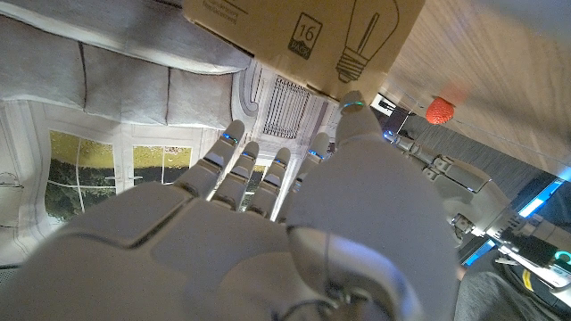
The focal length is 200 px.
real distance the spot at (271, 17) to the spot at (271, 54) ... 2.0 centimeters
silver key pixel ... not found
